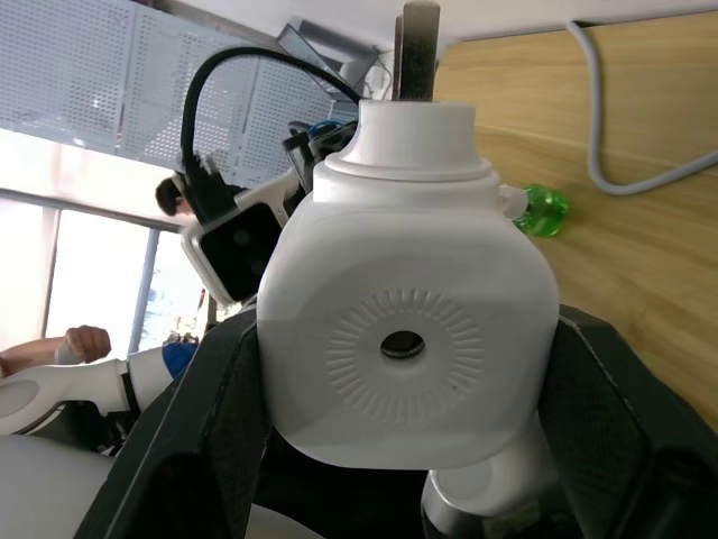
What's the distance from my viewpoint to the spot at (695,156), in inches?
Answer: 11.3
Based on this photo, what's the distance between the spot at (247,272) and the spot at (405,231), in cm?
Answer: 16.0
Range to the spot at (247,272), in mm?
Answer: 220
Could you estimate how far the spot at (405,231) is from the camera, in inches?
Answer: 2.9
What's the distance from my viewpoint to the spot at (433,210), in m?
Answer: 0.076
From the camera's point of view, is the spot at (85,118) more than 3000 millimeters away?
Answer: no
